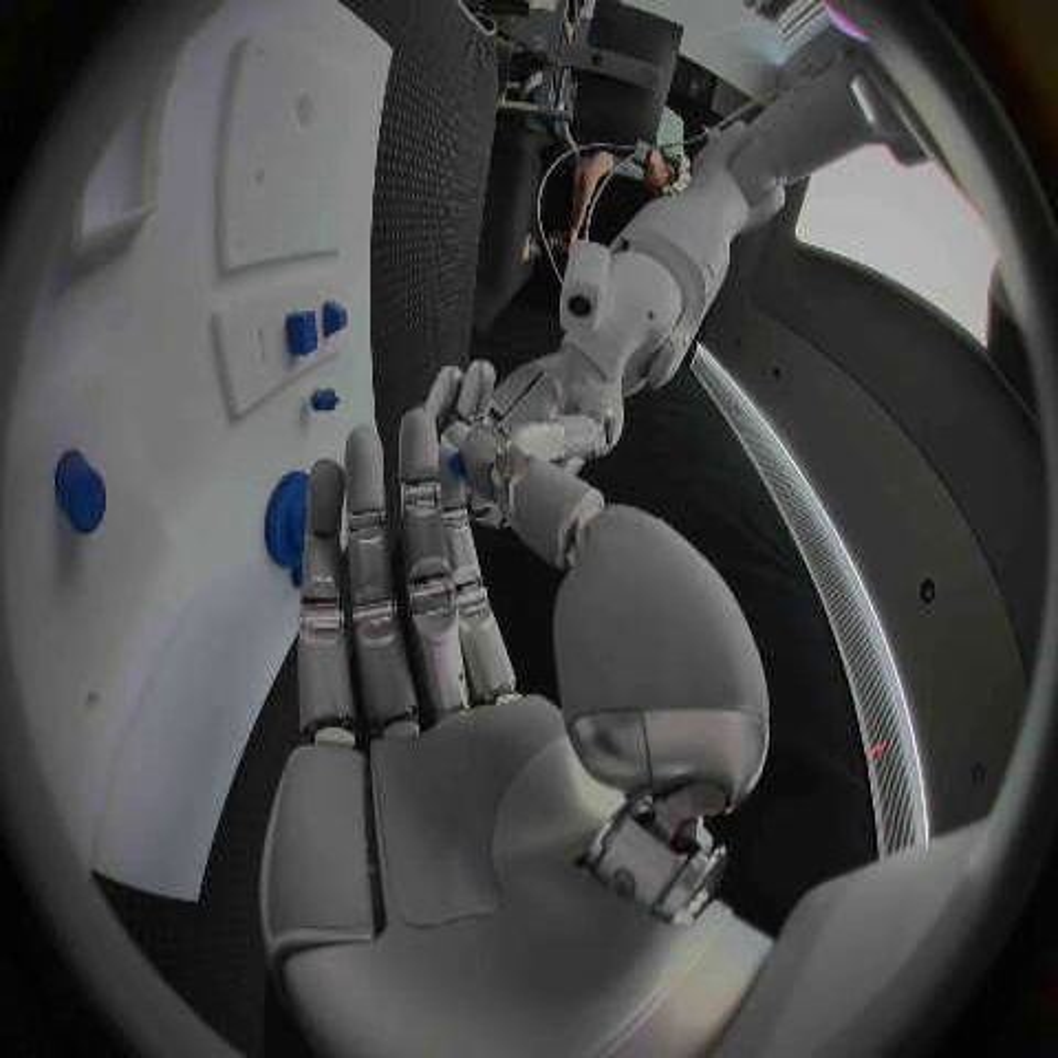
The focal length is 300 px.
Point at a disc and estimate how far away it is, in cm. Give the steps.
Location: (289, 525)
Endpoints: (282, 566), (289, 472)
Size in pixels = √((289 - 282)² + (566 - 472)²) = 94 px
Real size ≈ 5.7 cm
Distance from the camera = focal length × real size / size in pixels = 300 × 5.7 / 94 = 18.2 cm
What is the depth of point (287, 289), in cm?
12.8
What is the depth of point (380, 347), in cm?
28.0
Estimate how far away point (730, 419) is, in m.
2.06
